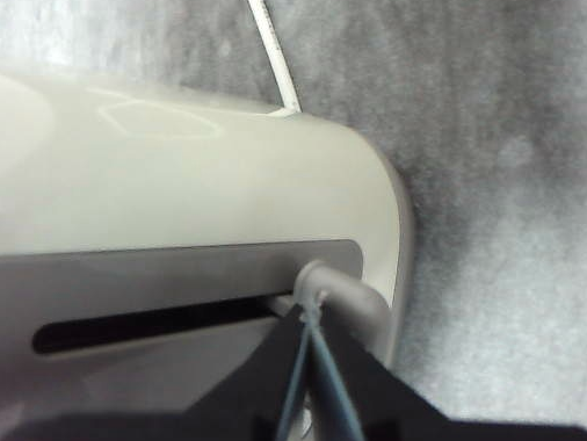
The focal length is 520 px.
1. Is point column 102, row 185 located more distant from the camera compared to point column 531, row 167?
No.
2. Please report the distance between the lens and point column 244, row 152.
14.4 centimetres.
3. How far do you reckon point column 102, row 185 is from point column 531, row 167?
12.8 centimetres.
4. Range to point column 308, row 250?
14.8 centimetres.
